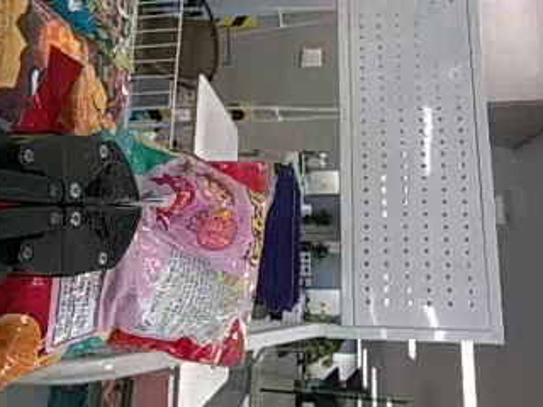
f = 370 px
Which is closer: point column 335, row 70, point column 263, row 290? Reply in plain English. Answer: I'd say point column 263, row 290.
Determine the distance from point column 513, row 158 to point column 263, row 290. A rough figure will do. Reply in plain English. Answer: roughly 2.5 meters
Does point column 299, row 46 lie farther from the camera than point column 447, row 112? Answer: yes
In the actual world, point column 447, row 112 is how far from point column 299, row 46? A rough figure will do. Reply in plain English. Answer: approx 2.1 meters
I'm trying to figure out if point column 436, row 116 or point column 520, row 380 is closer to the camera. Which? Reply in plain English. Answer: Closer: point column 436, row 116
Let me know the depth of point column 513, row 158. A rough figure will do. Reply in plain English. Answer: The camera is 2.8 meters from point column 513, row 158.
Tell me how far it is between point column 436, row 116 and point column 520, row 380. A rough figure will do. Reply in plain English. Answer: Somewhere around 3.1 meters.
